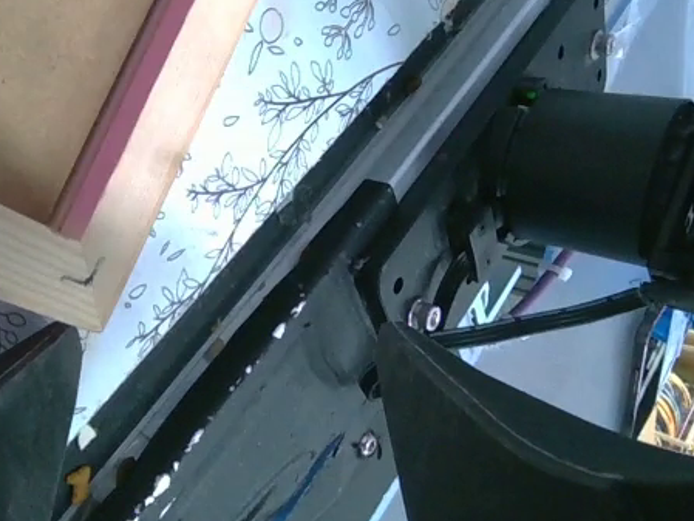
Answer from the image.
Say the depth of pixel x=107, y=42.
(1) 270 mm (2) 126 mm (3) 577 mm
2
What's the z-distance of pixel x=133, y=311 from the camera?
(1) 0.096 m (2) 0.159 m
2
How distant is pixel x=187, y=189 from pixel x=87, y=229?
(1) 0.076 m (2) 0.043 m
2
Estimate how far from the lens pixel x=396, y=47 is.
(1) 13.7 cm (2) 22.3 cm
2
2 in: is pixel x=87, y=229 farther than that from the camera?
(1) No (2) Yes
2
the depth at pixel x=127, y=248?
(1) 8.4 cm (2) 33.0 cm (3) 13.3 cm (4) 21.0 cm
3
